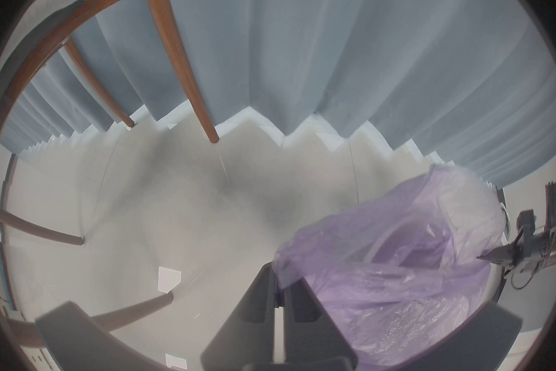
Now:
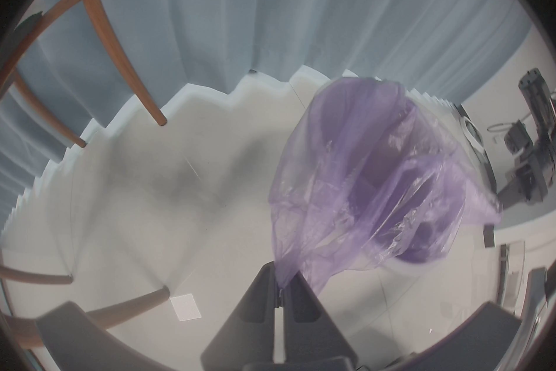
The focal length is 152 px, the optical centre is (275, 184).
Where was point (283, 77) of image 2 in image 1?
[345, 133]
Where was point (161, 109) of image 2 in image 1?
[216, 126]
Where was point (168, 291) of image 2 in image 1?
[173, 296]
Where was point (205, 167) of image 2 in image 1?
[241, 203]
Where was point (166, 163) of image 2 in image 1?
[206, 185]
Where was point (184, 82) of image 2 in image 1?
[245, 105]
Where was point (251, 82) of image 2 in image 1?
[310, 124]
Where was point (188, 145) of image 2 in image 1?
[232, 174]
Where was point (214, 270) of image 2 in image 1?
[219, 296]
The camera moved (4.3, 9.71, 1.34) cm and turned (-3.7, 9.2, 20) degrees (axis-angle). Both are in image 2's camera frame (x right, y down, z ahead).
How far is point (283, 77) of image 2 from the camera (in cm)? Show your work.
Same point in image 1: (345, 133)
Lens distortion: too large to triangulate
Depth by eye ≈ 39.3 cm
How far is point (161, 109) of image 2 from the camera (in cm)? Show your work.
Same point in image 1: (216, 126)
Lens distortion: too large to triangulate
Depth by eye ≈ 33.0 cm
